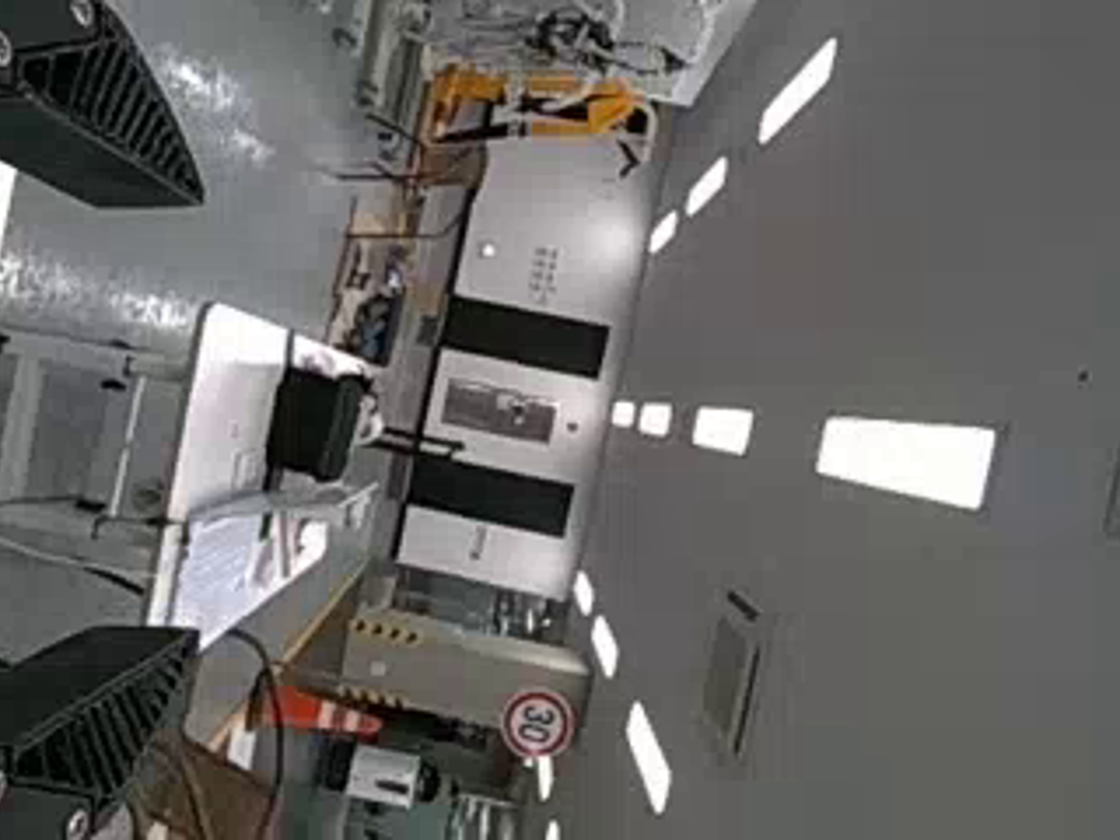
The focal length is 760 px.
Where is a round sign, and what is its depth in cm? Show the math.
Location: (540, 712)
Edges: (505, 724), (572, 724)
Span in the image = 572 − 505 = 67 px
True span ≈ 44.9 cm
Distance from the camera = focal length × true span / span in the image = 760 × 44.9 / 67 = 509.3 cm
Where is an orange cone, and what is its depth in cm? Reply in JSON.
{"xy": [313, 715], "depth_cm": 478.6}
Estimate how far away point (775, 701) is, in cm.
353.1
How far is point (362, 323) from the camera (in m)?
5.084
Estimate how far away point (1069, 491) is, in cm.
207.4
